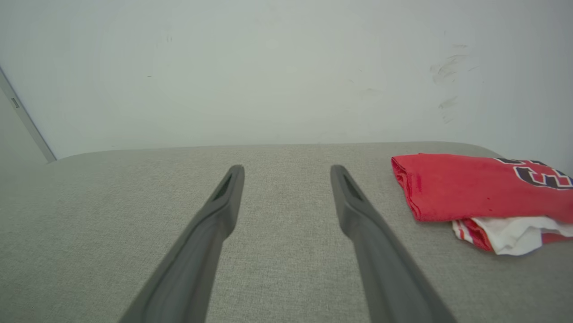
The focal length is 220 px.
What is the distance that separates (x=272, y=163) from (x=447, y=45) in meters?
0.523

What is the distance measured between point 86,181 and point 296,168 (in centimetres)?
42.1

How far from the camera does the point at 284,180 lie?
357 millimetres

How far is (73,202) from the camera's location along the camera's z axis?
0.361 metres

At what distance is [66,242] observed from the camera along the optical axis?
28.1 centimetres

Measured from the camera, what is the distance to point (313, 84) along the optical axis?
61.1 cm

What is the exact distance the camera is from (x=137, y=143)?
0.795 m

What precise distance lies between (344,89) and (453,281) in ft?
1.678

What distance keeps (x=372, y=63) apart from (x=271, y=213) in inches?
19.32

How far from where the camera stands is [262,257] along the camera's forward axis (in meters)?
0.236

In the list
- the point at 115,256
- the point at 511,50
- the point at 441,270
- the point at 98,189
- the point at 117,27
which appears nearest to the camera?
the point at 441,270

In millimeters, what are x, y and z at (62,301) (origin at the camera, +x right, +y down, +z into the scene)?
(-233, 149, 213)

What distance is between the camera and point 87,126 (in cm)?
79.7

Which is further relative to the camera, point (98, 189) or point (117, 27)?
point (117, 27)

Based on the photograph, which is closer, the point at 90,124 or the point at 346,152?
the point at 346,152

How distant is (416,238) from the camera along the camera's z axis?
239 millimetres

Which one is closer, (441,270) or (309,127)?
(441,270)

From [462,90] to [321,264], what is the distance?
0.620 m

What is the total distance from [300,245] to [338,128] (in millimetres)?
480

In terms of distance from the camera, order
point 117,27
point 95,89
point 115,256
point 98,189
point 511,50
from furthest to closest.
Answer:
1. point 95,89
2. point 117,27
3. point 511,50
4. point 98,189
5. point 115,256

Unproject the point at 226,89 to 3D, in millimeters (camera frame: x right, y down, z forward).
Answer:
(-174, -207, 651)

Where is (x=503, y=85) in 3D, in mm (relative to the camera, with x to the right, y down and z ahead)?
(570, -192, 541)

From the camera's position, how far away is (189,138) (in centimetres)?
74.9
